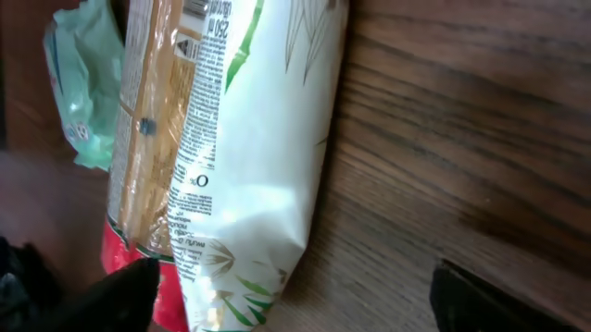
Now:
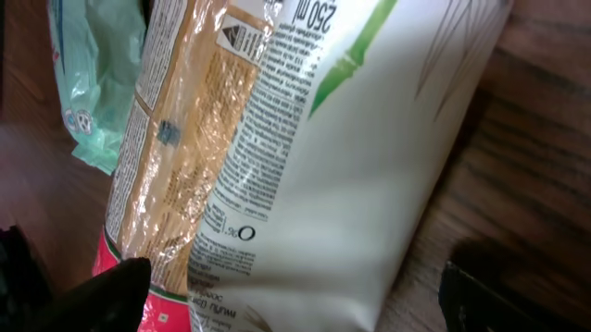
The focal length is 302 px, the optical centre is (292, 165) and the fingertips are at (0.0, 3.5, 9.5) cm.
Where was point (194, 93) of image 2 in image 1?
[163, 93]
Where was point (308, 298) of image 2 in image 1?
[252, 223]
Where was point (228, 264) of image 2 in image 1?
[194, 208]
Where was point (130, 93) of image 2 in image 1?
[116, 103]
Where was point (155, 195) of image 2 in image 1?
[143, 177]
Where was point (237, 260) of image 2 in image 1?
[200, 203]
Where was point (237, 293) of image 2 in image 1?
[203, 228]
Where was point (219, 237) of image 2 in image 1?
[184, 187]
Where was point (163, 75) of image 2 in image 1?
[138, 83]
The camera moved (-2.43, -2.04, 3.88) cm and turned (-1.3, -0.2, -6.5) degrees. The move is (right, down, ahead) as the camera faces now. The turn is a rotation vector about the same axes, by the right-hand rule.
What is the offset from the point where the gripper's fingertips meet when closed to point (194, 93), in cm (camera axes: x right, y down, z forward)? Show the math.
In image 1: (163, 93)
Lens distortion: small, but there's too little parallax to triangulate reliably
Depth by eye ≈ 11.9 cm
Right of the camera = (x - centre x) × depth / focal length = (194 - 292) × 11.9 / 302 = -3.9 cm
Down from the camera = (y - centre y) × depth / focal length = (93 - 165) × 11.9 / 302 = -2.8 cm
Offset = (right, down, depth) - fingertips = (-3.9, -2.8, 11.9) - (0.0, 3.5, 9.5) = (-3.9, -6.3, 2.4) cm
Between the fingers? no
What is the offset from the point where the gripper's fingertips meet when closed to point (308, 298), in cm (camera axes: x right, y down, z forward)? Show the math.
In image 1: (252, 223)
Lens distortion: small
With the camera's turn undone = (252, 223) rotated by (1.3, 0.2, 6.5) degrees = (247, 211)
Parallax in y = 211 - 298 = -87 px
Pixels from centre = 211 - 165 = 46 px
Depth = (focal length × move down - pixels from centre × move ahead) / parallax = (302 × (-2.04) - 46 × 3.88) / (-87) = (-616.08 - 178.48) / (-87) = -794.56 / (-87) = 9.1 cm
Right of the camera = (x - centre x) × depth / focal length = (308 - 292) × 9.1 / 302 = 0.5 cm
Down from the camera = (y - centre y) × depth / focal length = (298 - 165) × 9.1 / 302 = 4.0 cm
Offset = (right, down, depth) - fingertips = (0.5, 4.0, 9.1) - (0.0, 3.5, 9.5) = (0.5, 0.5, -0.4) cm
Between the fingers? yes
